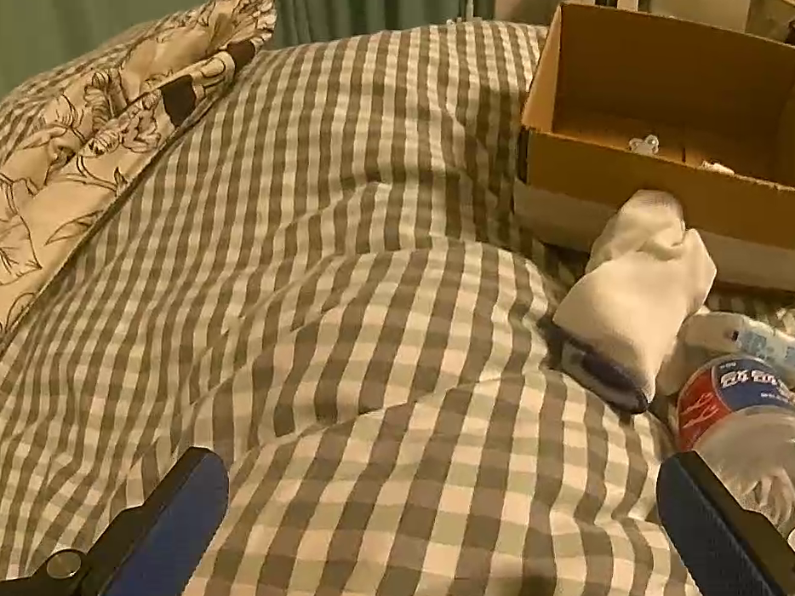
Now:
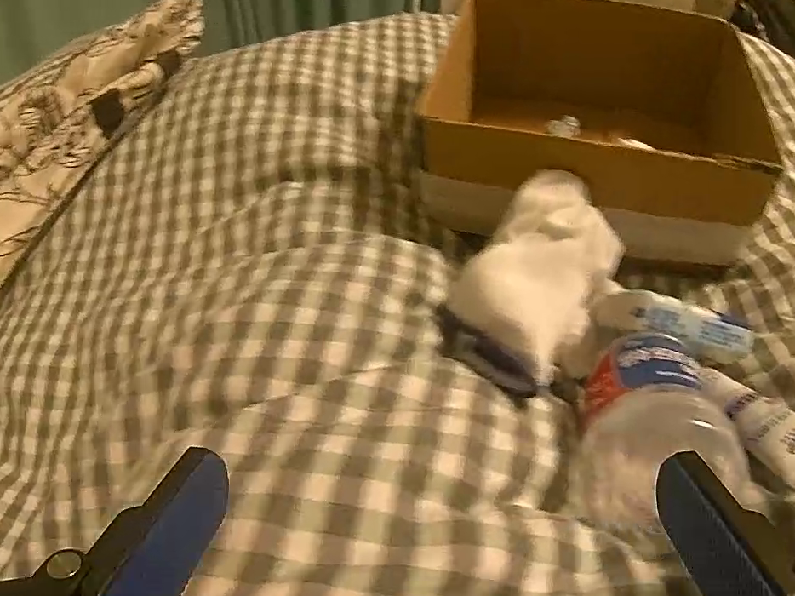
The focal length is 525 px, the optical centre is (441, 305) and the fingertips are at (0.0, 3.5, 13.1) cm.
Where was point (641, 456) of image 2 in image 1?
[735, 472]
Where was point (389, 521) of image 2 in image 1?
[524, 533]
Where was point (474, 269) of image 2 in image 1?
[585, 286]
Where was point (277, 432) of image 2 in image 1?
[400, 440]
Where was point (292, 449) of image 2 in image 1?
[419, 459]
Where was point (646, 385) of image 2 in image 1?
[746, 406]
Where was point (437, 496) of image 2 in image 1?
[566, 508]
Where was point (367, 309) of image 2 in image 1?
[476, 318]
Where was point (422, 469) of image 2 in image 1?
[552, 481]
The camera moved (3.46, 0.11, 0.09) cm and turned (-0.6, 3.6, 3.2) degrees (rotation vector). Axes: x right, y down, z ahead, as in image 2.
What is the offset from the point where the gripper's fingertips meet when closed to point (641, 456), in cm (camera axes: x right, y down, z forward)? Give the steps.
Match in image 1: (735, 472)
Lens distortion: too large to triangulate
Depth by eye: about 17.6 cm
Right of the camera: about 7.3 cm
Down from the camera: about 5.5 cm
Offset = (right, down, depth) - fingertips = (7.3, 5.5, 17.6) - (0.0, 3.5, 13.1) = (7.3, 2.0, 4.5) cm
Would closing now pinch that exact spot? no
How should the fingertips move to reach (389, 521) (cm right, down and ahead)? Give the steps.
Match in image 1: (524, 533)
Lens distortion: too large to triangulate
Depth by eye: about 14.5 cm
Right of the camera: about -1.5 cm
Down from the camera: about 6.4 cm
Offset = (right, down, depth) - fingertips = (-1.5, 6.4, 14.5) - (0.0, 3.5, 13.1) = (-1.5, 2.9, 1.4) cm
Would closing now pinch that exact spot? no
